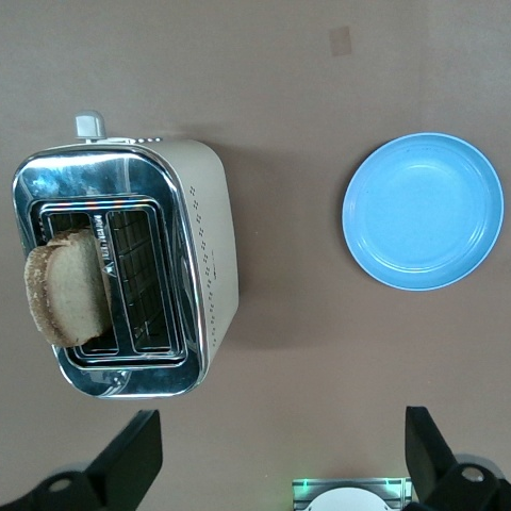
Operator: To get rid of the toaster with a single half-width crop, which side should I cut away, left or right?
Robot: left
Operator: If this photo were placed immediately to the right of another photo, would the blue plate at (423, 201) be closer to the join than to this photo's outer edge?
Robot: no
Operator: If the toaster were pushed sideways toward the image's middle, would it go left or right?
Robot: right
